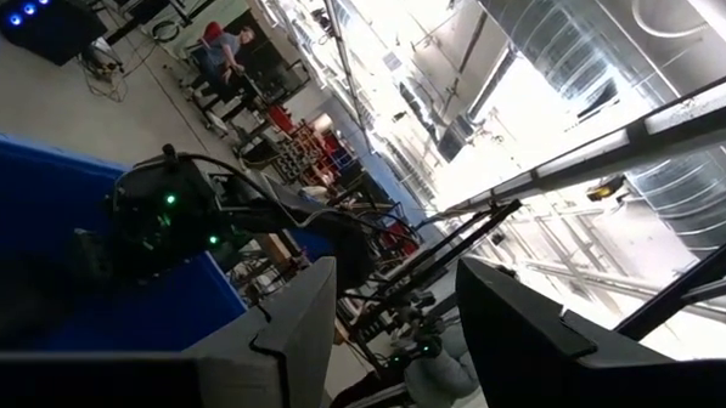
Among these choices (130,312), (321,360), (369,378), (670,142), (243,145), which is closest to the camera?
(321,360)

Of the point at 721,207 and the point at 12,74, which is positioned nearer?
the point at 721,207

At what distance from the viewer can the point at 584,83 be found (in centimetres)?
225.5

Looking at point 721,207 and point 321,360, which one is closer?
point 321,360

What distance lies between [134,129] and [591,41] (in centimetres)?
354.1

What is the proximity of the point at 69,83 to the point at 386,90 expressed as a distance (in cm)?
371.1

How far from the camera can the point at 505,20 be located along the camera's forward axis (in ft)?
7.903

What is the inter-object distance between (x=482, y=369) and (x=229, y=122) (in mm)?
5800

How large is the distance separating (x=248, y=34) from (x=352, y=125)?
5.992 ft

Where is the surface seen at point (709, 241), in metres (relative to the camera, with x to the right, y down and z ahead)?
(1.963, 0.210, 2.177)

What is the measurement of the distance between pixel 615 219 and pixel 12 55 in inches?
188.99

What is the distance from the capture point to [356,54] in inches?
217.89

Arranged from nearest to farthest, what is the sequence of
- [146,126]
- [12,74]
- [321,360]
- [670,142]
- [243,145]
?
[321,360]
[670,142]
[12,74]
[146,126]
[243,145]

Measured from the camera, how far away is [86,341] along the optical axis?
1.864 feet

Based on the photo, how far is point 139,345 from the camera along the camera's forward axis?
1.919 ft

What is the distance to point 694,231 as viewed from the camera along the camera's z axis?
2206 mm

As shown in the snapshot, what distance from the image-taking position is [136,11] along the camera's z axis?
381.5cm

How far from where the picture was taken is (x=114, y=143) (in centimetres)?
304.8

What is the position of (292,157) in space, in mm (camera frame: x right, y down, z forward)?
(-1004, -666, 5648)

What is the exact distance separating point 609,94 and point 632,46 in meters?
0.256

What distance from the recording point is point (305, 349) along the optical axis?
71 mm

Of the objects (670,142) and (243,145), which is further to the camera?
(243,145)

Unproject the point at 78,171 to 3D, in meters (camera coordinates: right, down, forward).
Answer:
(-0.339, -0.038, 0.470)
